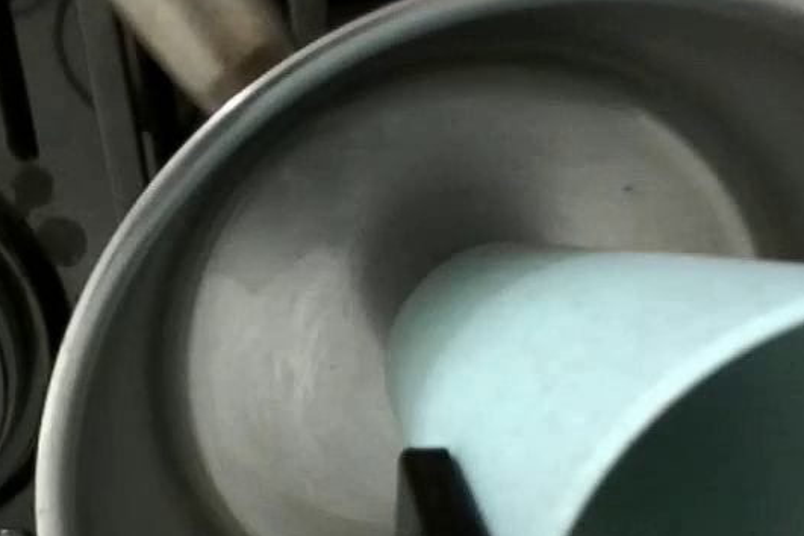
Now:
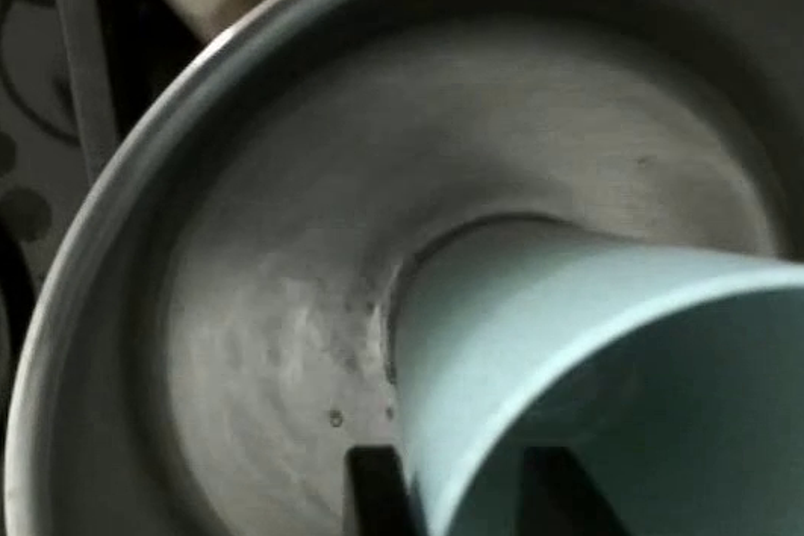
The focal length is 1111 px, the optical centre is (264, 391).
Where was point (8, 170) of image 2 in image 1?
[45, 202]
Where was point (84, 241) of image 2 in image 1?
[108, 278]
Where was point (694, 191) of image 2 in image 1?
[678, 214]
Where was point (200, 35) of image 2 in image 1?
[203, 106]
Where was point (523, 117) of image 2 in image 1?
[515, 150]
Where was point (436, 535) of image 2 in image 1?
moved
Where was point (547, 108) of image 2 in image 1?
[537, 141]
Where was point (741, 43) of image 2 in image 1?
[709, 84]
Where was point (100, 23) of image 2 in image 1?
[125, 73]
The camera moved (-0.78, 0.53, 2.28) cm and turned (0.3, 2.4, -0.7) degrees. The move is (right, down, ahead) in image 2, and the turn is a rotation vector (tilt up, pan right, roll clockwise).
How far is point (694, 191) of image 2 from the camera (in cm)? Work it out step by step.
In image 1: (678, 214)
Lens distortion: small
With the camera's turn undone = (678, 214) rotated by (-0.3, -2.4, 0.7) degrees = (628, 227)
Shift in x = 628 - 694 = -66 px
Pixels from centre = 628 - 264 = 364 px
Depth = (focal length × move right - pixels from centre × move ahead) / shift = (1111 × (-0.78) - 364 × 2.28) / (-66) = (-866.58 - 829.92) / (-66) = -1696.5 / (-66) = 25.7 cm
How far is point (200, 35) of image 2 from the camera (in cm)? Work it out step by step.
In image 1: (203, 106)
Lens distortion: small
With the camera's turn undone = (203, 106) rotated by (-0.3, -2.4, 0.7) degrees = (160, 110)
Shift in y = 110 - 35 = 75 px
Pixels from centre = 110 - 391 = -281 px
Depth = (focal length × move down - pixels from centre × move ahead) / shift = (1111 × 0.53 - (-281) × 2.28) / 75 = (588.83 - (-640.68)) / 75 = 1229.51 / 75 = 16.4 cm
